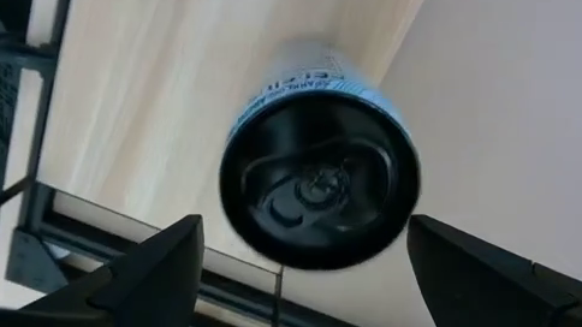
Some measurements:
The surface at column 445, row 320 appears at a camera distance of 8.9 centimetres.
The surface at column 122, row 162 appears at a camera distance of 25.8 centimetres.
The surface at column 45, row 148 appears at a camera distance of 25.7 centimetres.
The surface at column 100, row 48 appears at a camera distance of 23.8 centimetres.
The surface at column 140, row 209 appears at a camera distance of 26.7 centimetres.
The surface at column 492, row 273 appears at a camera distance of 7.4 centimetres.
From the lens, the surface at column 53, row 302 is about 5.8 centimetres away.
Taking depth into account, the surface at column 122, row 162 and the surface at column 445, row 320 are 22.8 centimetres apart.
